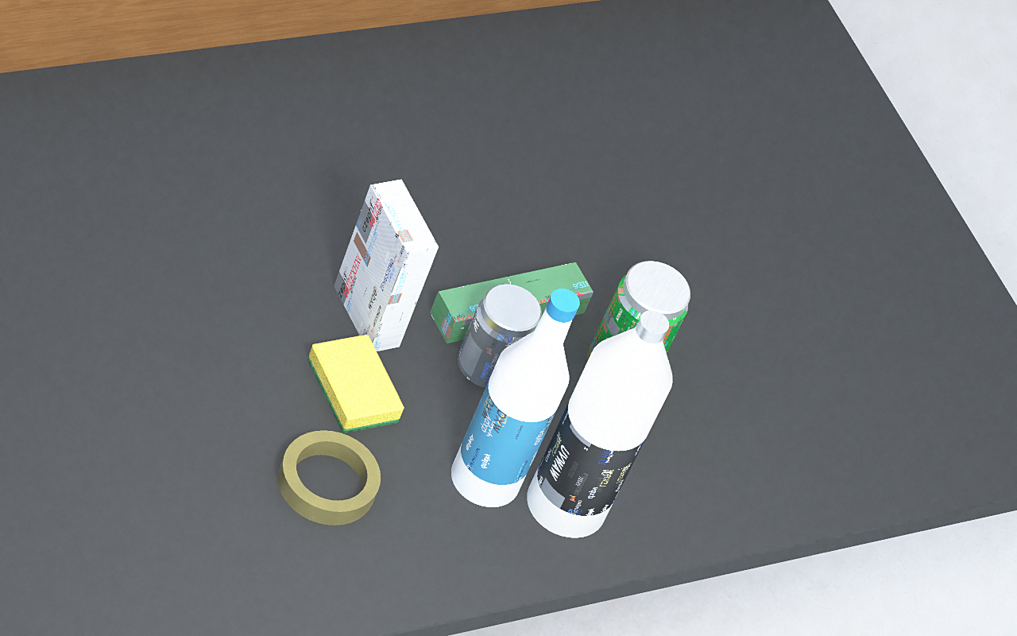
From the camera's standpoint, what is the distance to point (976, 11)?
5175 millimetres

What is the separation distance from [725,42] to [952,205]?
1.137 feet

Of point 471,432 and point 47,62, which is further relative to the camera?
point 47,62

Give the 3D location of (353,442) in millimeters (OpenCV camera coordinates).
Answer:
(-162, 130, 3295)

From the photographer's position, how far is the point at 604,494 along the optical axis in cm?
327.2

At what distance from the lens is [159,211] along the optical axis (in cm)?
345.7

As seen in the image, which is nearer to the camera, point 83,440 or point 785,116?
point 83,440

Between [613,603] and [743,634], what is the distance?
0.182m

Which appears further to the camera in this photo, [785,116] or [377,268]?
[785,116]

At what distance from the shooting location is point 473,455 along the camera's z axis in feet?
10.752

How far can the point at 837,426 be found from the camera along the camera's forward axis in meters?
3.529

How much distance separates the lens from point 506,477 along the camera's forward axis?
3.282 metres

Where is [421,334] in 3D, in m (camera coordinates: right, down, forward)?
(-0.095, 0.018, 3.448)

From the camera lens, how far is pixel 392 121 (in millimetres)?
3642

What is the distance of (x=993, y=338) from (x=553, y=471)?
2.229 ft

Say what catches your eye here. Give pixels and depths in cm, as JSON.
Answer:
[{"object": "jar", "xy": [496, 329], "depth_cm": 335.1}, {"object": "sponge", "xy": [355, 383], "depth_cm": 334.3}]

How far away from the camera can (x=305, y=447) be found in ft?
10.740

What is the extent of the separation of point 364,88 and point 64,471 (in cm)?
68.9
